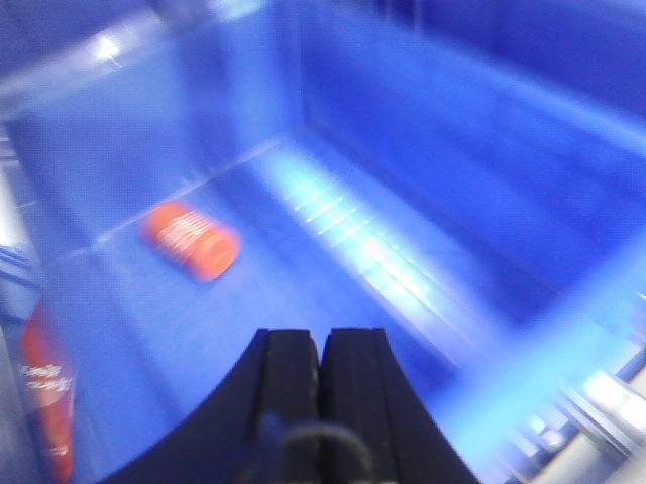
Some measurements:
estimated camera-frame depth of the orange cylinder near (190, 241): 46.9 cm
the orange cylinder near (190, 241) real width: 5.1 cm
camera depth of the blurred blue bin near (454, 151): 42.5 cm
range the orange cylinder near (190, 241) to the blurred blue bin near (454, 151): 25.1 cm
